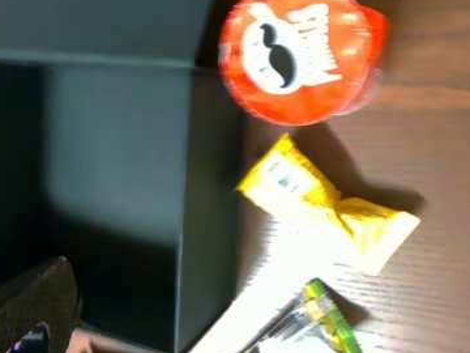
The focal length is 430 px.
(1) With y measured upward from the image's bottom edge, is the y of the green packet at (311, 324) less than the y of the yellow packet at (285, 186)?
Solution: Yes.
(2) A hand reaching in from which edge of the photo is less likely to knock the green packet at (311, 324), left or right?
Solution: Left.
(3) Scanning the photo bottom row first and moving up, which gets encountered later, the yellow packet at (285, 186) or the green packet at (311, 324)?
Solution: The yellow packet.
